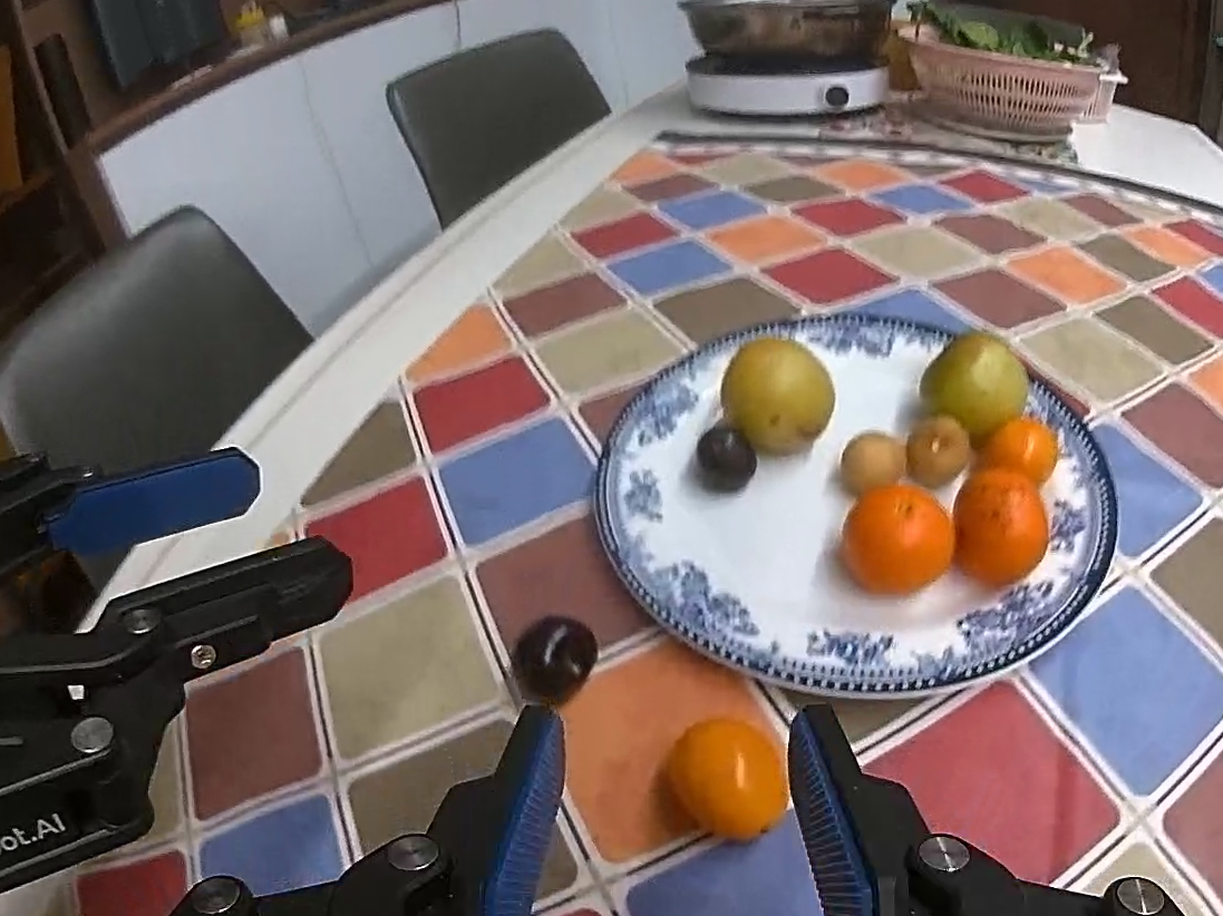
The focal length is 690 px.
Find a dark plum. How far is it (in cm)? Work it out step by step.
Pixel: (555, 655)
Endpoints: (516, 641), (587, 679)
Span in the image = √((587 − 516)² + (679 − 641)²) = 81 px
Real span ≈ 2.7 cm
Depth = focal length × real span / span in the image = 690 × 2.7 / 81 = 23.0 cm
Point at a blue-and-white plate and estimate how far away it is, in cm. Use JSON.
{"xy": [851, 666], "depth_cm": 21.3}
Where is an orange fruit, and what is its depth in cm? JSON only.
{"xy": [728, 776], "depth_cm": 18.0}
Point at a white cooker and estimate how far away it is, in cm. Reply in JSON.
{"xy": [789, 79], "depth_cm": 61.0}
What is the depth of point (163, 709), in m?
0.088
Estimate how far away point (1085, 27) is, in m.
1.423
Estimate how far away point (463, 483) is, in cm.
31.4
